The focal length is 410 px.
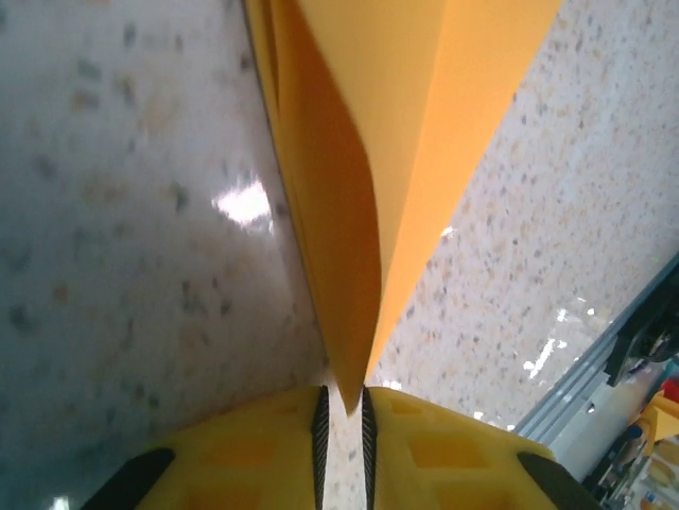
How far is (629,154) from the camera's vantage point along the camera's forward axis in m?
0.17

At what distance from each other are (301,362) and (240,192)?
1.66 inches

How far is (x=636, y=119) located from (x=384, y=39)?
0.14m

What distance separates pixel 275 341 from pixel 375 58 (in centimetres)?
5.3

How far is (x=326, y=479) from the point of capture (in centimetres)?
11.6

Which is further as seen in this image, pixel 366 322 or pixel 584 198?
pixel 584 198

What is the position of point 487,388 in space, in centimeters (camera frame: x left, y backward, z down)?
(-6.2, -17.1, 5.6)

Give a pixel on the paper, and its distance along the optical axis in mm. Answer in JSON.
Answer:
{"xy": [361, 159], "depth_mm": 70}

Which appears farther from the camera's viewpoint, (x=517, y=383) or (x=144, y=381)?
(x=517, y=383)

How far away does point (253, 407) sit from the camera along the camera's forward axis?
0.08 meters

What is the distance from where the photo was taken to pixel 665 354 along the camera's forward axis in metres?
0.33

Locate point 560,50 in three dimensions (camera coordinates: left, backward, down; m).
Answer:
(-0.055, -0.102, -0.051)

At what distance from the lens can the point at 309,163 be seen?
0.06 meters

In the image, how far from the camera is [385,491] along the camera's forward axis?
6.3 centimetres

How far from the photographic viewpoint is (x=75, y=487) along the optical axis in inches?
2.59

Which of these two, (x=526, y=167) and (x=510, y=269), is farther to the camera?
(x=510, y=269)

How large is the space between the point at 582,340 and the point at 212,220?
25.3 centimetres

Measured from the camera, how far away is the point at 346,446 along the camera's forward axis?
0.380 ft
